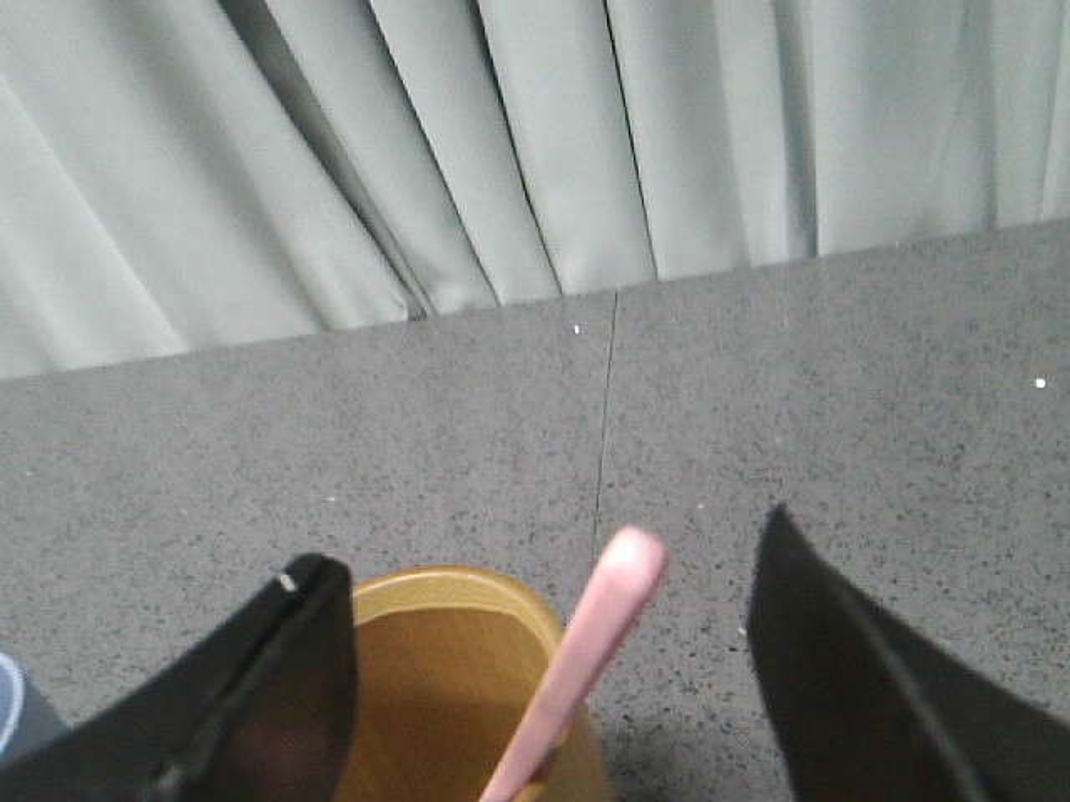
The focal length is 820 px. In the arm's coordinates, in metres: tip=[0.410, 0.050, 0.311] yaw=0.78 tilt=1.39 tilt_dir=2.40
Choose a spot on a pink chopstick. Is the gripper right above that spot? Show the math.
Pink chopstick: at (629, 568)
Spot straight below the gripper: (566, 646)
Error right in the image ≈ 0.013 m
Error up in the image ≈ -0.008 m, after correcting for the viewing angle (in raw pixels, the point is above the landing spot)
Image right, in the arm's axes = (cos(yaw), sin(yaw)) = (cos(0.78), sin(0.78)) = (0.711, 0.703)
Image up, in the arm's axes = (-sin(yaw), cos(yaw)) = (-0.703, 0.711)
Move = error right · image right + error up · image up = 0.013 · (0.711, 0.703) + (-0.008) · (-0.703, 0.711) = (0.015, 0.003) m
Goal = tip + move = (0.410, 0.050) + (0.015, 0.003) = (0.425, 0.053) m
Distance to move = √(0.015² + 0.003²) = 0.015 m
Lined up (within 0.02 m)? 0.015 < 0.02, so yes
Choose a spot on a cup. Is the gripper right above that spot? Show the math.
Cup: at (455, 639)
Spot straight below the gripper: (566, 646)
Error right in the image ≈ -0.046 m
Error up in the image ≈ 0.068 m
Image right, in the arm's axes = (cos(yaw), sin(yaw)) = (cos(0.78), sin(0.78)) = (0.711, 0.703)
Image up, in the arm's axes = (-sin(yaw), cos(yaw)) = (-0.703, 0.711)
Move = error right · image right + error up · image up = -0.046 · (0.711, 0.703) + 0.068 · (-0.703, 0.711) = (-0.081, 0.016) m
Goal = tip + move = (0.410, 0.050) + (-0.081, 0.016) = (0.329, 0.066) m
Distance to move = √((-0.081)² + 0.016²) = 0.083 m
Lined up (within 0.02 m)? 0.083 ≥ 0.02, so no
